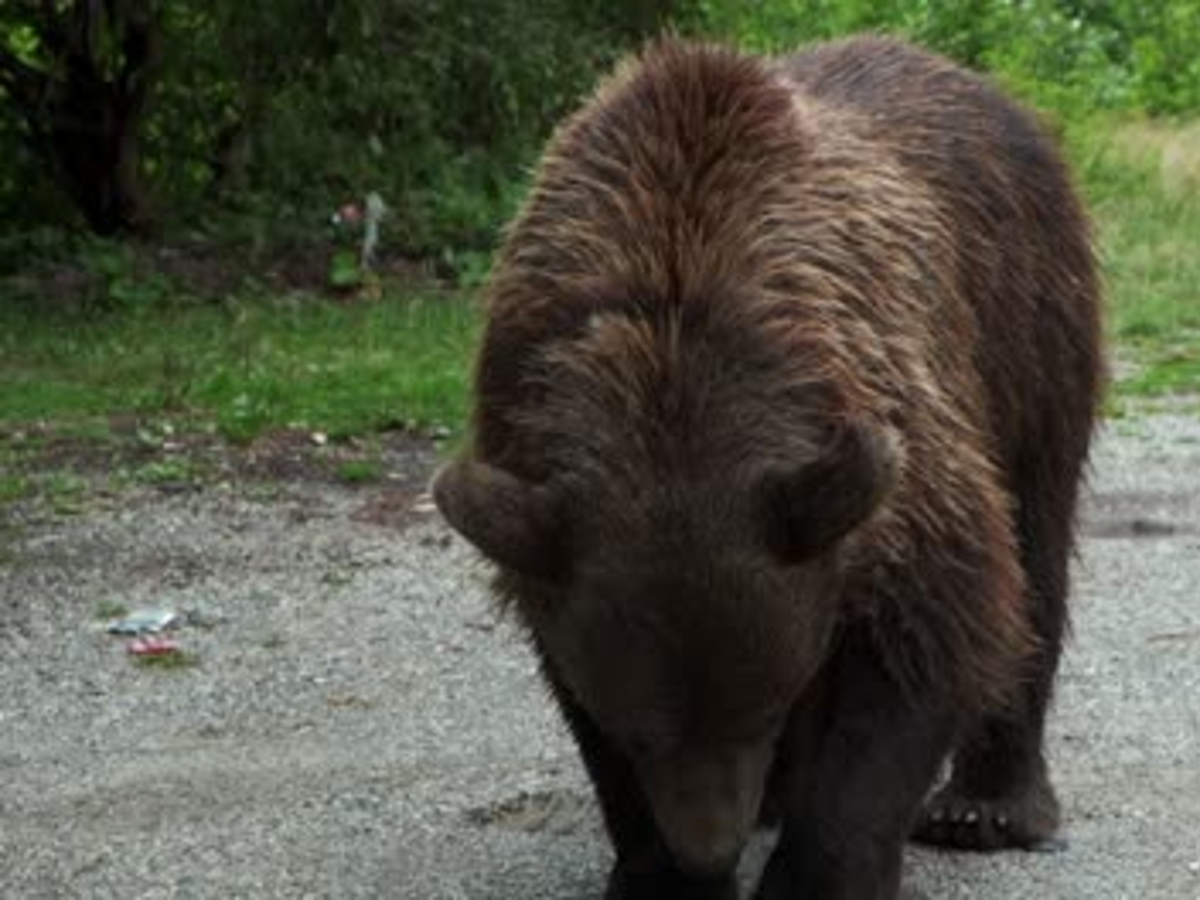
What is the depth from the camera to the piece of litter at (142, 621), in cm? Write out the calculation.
Edge pixels: (106, 626), (179, 617)
Actual size across the line of sight: about 22.1 cm
Size in pixels = sqrt((179 - 106)^2 + (626 - 617)^2) = 74 px
Focal length: about 2820 px
Depth = focal length * actual size / size in pixels = 2820 * 22.1 / 74 = 842.2 cm
